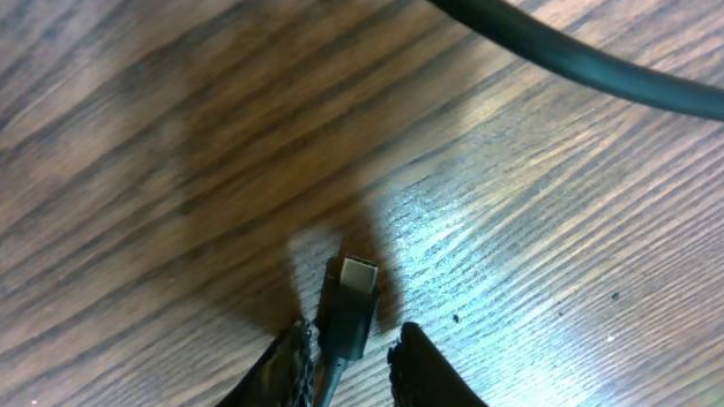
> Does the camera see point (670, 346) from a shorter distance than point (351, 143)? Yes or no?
No.
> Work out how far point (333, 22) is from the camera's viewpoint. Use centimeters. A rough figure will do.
7 cm.
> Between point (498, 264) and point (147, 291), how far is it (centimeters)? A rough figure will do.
9 cm.
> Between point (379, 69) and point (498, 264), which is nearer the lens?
Point (379, 69).
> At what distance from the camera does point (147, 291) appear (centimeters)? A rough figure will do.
9 cm.
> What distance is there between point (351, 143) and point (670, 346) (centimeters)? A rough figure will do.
13 cm.
